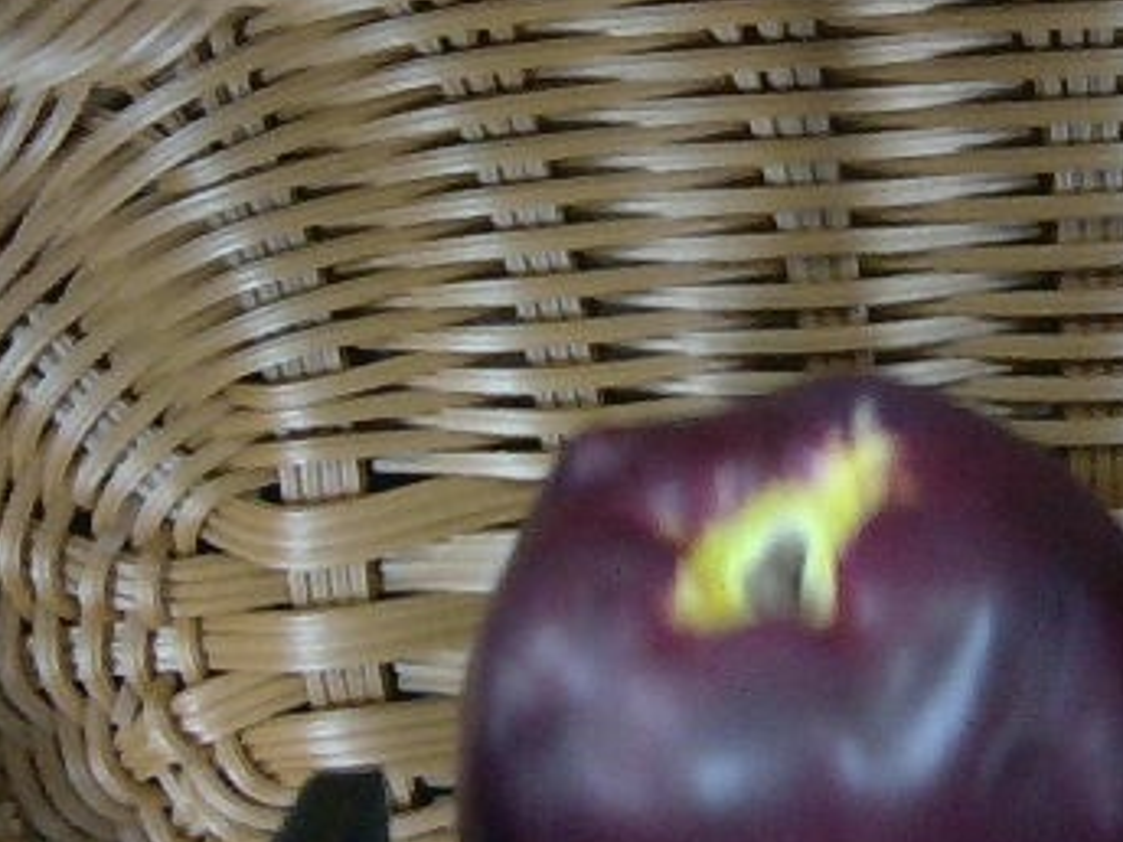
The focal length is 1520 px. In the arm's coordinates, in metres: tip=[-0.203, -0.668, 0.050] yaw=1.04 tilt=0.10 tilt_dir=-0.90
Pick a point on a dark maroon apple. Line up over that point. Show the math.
Dark maroon apple: pixel (856, 775)
Where the gripper would land: (843, 797)
Offset right in the picture ≈ 0.001 m
Offset up in the picture ≈ 0.017 m
Picture right, in the arm's axes = (cos(yaw), sin(yaw)) = (cos(1.04), sin(1.04)) = (0.506, 0.862)
Picture up, in the arm's axes = (-sin(yaw), cos(yaw)) = (-0.862, 0.506)
Move = offset right * picture right + offset up * picture up = 0.001 * (0.506, 0.862) + 0.017 * (-0.862, 0.506) = (-0.014, 0.009) m
Target = tip + move = (-0.203, -0.668) + (-0.014, 0.009) = (-0.217, -0.659) m
Distance to move = sqrt((-0.014)^2 + 0.009^2) = 0.017 m
Lined up to begin with (within 0.02 m)? 0.017 < 0.02, so yes
